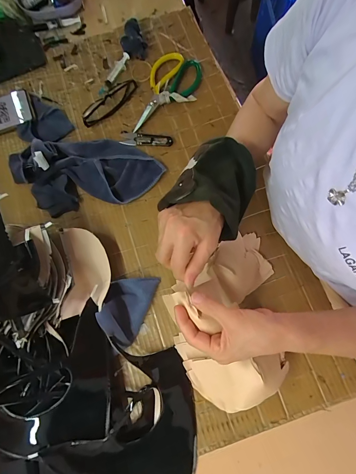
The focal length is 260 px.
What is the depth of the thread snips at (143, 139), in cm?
50.0
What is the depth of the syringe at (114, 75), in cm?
52.6
